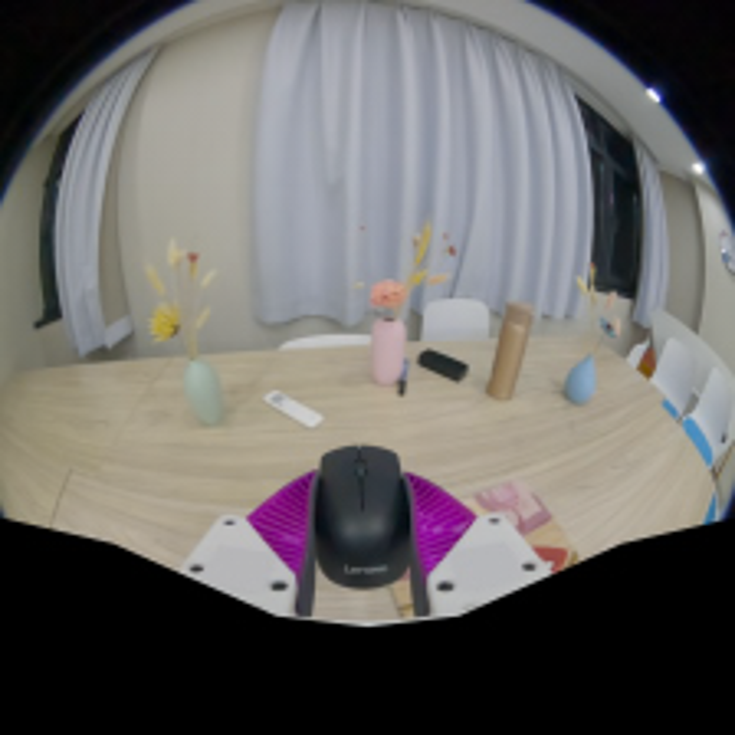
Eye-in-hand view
**Question:** Point x=566, y=287 and the long wooden table at x=132, y=444: which of them is farther from the lens?
**Answer:** Point x=566, y=287.

**Question:** Point x=359, y=575 and point x=506, y=500: which of them is farther from the lens?
**Answer:** Point x=506, y=500.

**Question:** Point x=421, y=323 and point x=365, y=175: which of them is farther from the lens?
**Answer:** Point x=421, y=323.

**Question:** Point x=342, y=168 and point x=513, y=257: which of them is farther from the lens?
**Answer:** Point x=513, y=257.

